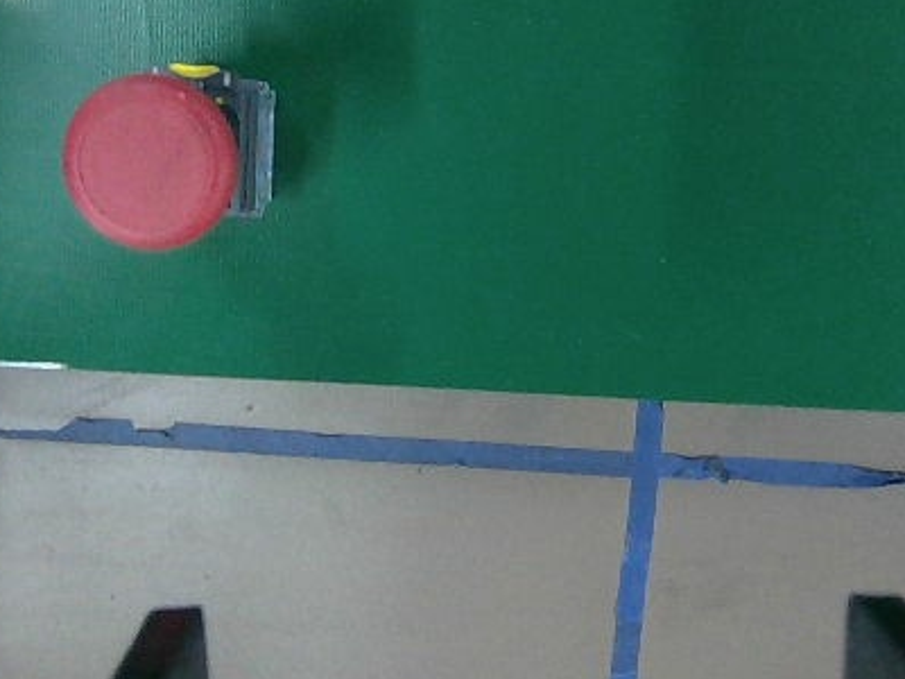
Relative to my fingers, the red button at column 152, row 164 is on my left.
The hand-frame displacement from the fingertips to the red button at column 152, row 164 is 7.7 cm left, 6.7 cm up and 8.3 cm forward.
